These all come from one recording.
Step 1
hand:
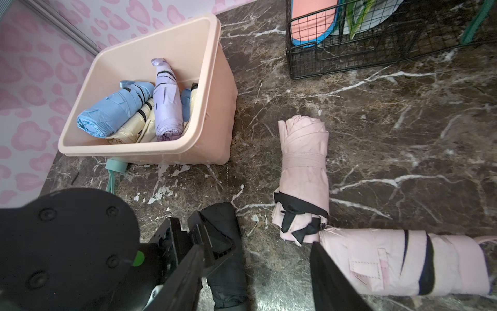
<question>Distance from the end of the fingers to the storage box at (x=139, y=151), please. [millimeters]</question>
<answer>My estimate: 206 mm.</answer>
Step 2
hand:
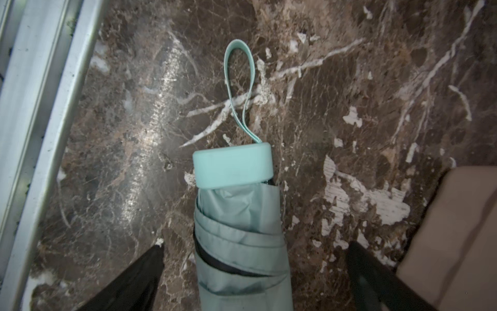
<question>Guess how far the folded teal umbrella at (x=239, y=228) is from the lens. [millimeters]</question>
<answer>About 110 mm from the camera.</answer>
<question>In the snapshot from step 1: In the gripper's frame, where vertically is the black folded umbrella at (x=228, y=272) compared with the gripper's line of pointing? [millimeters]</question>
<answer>Around 162 mm down, I think.</answer>
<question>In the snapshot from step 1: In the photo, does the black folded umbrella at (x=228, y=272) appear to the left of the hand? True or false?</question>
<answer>true</answer>
